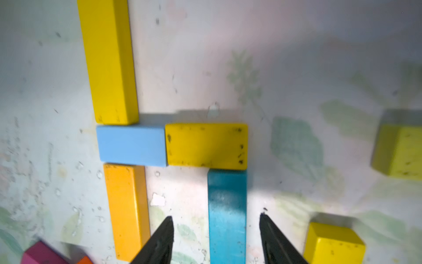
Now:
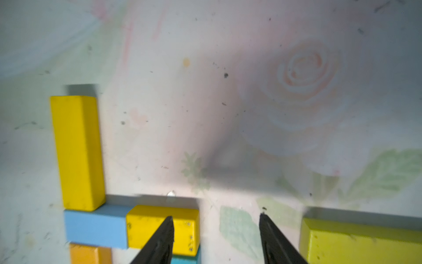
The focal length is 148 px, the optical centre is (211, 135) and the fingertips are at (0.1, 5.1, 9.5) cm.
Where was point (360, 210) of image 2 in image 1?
out of view
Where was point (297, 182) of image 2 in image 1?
[378, 79]
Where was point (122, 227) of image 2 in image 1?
[160, 140]
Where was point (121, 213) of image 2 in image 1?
[159, 125]
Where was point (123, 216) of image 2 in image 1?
[162, 126]
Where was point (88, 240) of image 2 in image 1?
[123, 159]
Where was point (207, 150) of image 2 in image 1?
[260, 46]
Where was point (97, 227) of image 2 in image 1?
[133, 141]
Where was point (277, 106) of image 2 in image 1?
out of view
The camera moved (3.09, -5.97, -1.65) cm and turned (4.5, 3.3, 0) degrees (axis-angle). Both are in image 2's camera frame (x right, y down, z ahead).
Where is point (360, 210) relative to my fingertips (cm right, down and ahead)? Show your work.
Match in image 1: out of view, so can't triangulate
Estimated depth: about 11.3 cm
Right of the camera: about 11.4 cm
Down from the camera: about 5.3 cm
Offset = (right, down, depth) - fingertips = (11.4, 5.3, 11.3) - (0.1, 5.1, 9.5) = (11.3, 0.2, 1.8) cm
Between the fingers? no
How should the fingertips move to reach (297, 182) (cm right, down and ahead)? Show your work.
Match in image 1: (378, 79)
Lens distortion: small
With the camera's turn undone = (378, 79) rotated by (-4.5, -3.3, 0) degrees = (356, 95)
Disparity in y = 95 - 182 = -87 px
Pixels from centre = 95 - 135 = -40 px
Depth = (focal length * move down - pixels from centre * move ahead) / disparity = (148 * (-5.97) - (-40) * (-1.65)) / (-87) = (-883.56 - 66) / (-87) = -949.56 / (-87) = 10.9 cm
Right of the camera: about 6.3 cm
Down from the camera: about 3.2 cm
Offset = (right, down, depth) - fingertips = (6.3, 3.2, 10.9) - (0.1, 5.1, 9.5) = (6.2, -1.9, 1.4) cm
Between the fingers? no
